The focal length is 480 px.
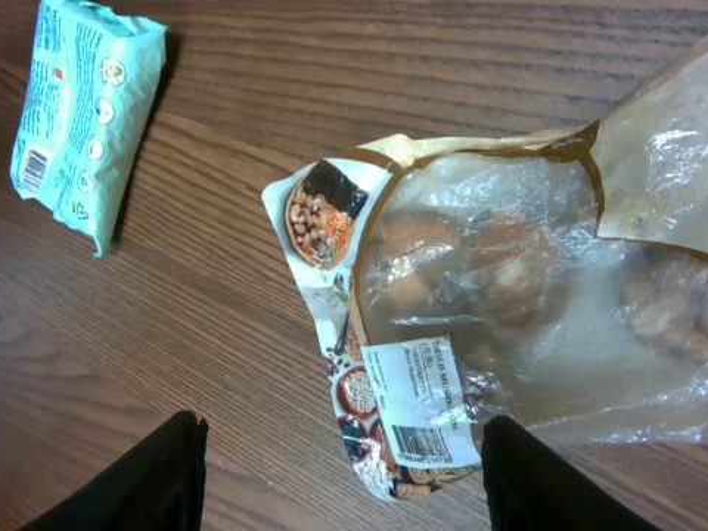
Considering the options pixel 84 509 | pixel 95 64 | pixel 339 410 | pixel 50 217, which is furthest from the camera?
pixel 50 217

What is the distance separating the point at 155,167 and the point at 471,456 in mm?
209

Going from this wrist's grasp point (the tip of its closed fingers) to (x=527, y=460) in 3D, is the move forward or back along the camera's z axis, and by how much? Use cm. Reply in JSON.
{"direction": "back", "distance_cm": 2.2}

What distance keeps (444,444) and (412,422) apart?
0.045 ft

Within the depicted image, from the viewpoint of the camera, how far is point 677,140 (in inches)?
5.26

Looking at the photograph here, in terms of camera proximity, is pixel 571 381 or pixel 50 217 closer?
pixel 571 381

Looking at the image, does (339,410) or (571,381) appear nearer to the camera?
(571,381)

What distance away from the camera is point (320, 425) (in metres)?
0.234

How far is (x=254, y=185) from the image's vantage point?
232 mm

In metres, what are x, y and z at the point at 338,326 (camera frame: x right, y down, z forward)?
(-0.006, 0.024, 0.192)

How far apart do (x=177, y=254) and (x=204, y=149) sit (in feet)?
0.190

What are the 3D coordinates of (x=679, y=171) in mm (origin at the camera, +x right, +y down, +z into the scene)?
(92, -27, 134)

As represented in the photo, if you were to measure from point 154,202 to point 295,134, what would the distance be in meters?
0.094

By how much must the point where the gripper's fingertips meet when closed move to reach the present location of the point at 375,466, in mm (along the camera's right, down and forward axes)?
(9, 49, 102)

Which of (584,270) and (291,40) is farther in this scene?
(291,40)

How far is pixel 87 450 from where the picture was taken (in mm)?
305

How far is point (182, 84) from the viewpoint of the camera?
0.792 feet

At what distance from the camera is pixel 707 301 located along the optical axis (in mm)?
133

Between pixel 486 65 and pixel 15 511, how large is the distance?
42.3 cm

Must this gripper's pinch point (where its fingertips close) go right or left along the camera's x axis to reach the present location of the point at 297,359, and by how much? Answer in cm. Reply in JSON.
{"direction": "left", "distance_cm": 2.8}

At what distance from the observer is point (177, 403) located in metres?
0.269

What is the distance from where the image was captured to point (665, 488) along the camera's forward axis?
0.176 m

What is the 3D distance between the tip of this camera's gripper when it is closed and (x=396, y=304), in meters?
0.086

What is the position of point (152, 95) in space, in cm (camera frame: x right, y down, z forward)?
(-10.1, -8.6, 23.9)

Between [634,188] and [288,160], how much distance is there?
14.3 centimetres

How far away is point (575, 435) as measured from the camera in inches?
5.79

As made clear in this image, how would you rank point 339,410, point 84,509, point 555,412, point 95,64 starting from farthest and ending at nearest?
point 95,64 > point 339,410 > point 555,412 > point 84,509
